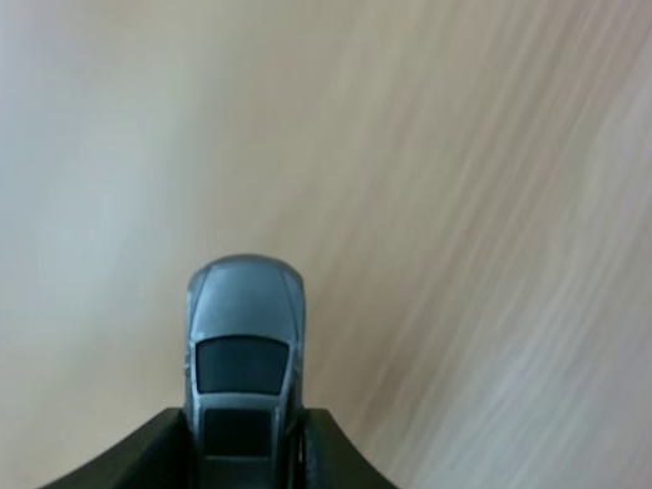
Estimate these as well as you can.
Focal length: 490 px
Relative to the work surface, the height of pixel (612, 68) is 0.0 inches.
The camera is 6.6 inches above the work surface.
